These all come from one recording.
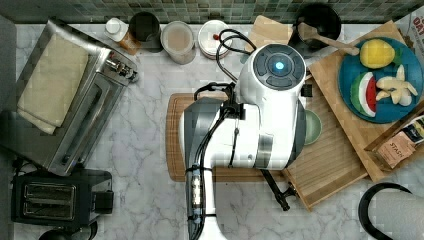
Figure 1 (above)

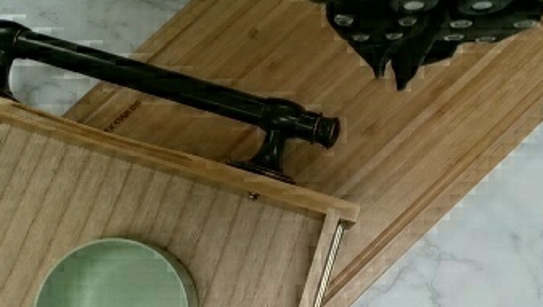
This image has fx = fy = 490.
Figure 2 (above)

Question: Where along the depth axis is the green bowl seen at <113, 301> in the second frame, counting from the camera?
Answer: The depth is 40.9 cm.

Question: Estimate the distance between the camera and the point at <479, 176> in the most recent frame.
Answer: About 41.4 cm.

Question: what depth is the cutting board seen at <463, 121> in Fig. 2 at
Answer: It's roughly 42.3 cm from the lens.

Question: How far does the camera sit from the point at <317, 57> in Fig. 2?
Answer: Depth: 44.6 cm.

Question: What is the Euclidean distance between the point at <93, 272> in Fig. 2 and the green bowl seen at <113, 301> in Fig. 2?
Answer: Around 2.8 cm, point to point.

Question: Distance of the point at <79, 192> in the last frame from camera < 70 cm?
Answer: yep

